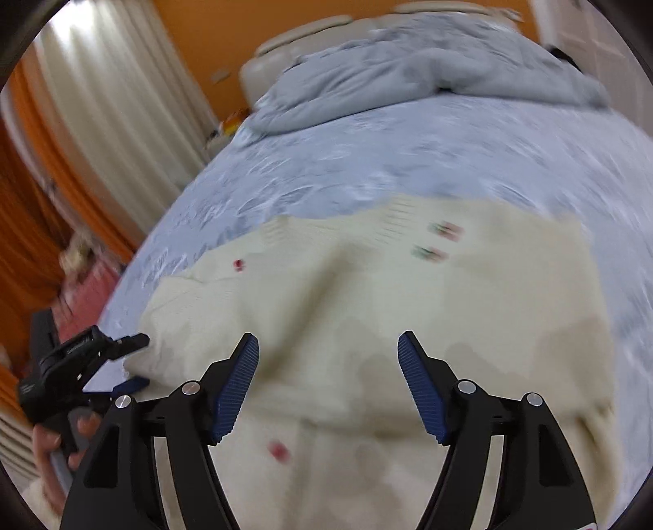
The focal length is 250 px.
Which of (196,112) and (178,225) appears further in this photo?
(196,112)

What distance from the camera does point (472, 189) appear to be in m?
0.259

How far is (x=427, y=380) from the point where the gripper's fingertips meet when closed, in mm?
60

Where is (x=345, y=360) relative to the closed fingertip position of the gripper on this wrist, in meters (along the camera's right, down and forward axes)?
(0.012, 0.027, 0.051)

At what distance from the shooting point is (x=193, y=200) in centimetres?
59.9

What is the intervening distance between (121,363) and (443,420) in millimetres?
429

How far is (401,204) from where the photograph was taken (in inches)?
10.86

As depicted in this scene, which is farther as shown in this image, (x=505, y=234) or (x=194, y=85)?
(x=194, y=85)

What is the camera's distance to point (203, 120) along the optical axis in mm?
1582

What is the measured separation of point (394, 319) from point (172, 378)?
22.0 centimetres

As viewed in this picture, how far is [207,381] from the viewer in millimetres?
79

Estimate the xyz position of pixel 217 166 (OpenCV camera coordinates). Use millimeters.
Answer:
(-373, -369, 749)

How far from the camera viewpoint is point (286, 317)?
212 millimetres

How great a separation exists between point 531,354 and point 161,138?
6.028 feet

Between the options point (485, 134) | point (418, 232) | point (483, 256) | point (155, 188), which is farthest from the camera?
point (155, 188)

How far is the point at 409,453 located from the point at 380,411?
35 millimetres

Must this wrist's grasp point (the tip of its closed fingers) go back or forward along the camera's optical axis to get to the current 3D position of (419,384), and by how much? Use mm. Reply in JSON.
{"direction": "back", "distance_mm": 43}

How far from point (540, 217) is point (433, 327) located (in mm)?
181

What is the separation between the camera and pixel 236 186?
1.730 ft

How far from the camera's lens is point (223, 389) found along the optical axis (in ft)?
0.249

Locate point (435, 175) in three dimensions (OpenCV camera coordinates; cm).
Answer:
(14.6, -13.4, 30.1)

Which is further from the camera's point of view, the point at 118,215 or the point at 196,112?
the point at 196,112

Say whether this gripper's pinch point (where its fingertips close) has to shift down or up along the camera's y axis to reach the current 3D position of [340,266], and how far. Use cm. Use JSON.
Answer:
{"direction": "up", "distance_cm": 4.5}

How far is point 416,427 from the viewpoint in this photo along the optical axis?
12.9 cm

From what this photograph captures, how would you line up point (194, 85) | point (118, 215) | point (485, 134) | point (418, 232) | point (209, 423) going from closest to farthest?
point (209, 423) → point (418, 232) → point (485, 134) → point (118, 215) → point (194, 85)

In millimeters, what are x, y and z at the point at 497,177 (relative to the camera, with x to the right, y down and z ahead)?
(219, -125, 256)

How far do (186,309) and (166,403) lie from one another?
0.693 feet
